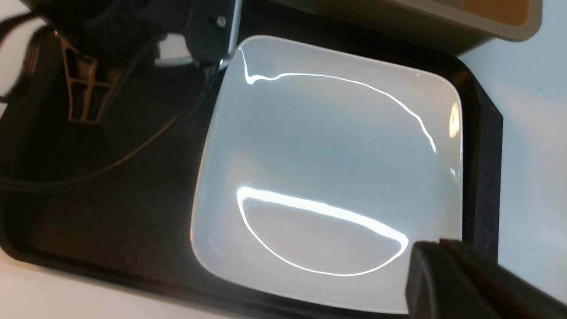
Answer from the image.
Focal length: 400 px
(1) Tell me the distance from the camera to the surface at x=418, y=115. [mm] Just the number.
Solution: 401
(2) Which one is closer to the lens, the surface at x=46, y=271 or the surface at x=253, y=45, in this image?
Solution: surface at x=46, y=271
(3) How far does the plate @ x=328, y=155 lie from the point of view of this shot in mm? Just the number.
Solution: 381
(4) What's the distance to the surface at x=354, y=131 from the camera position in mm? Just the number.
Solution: 391
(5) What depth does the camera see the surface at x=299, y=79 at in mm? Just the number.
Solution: 400
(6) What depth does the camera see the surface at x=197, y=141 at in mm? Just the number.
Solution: 369
